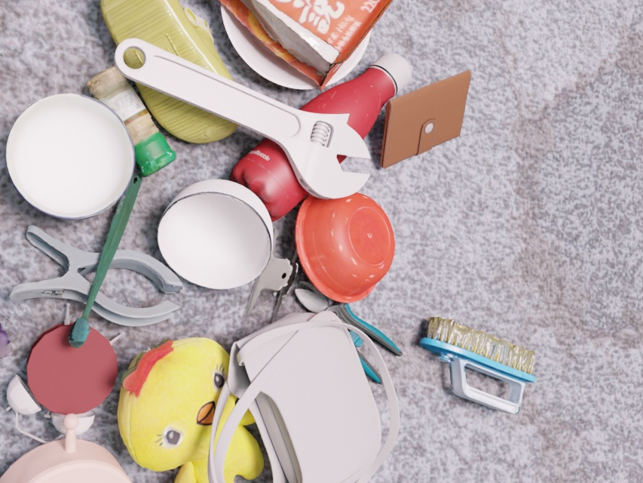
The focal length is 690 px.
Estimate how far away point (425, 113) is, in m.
0.77
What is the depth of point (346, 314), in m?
0.75
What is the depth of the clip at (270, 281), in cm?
73.0
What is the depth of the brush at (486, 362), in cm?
78.3
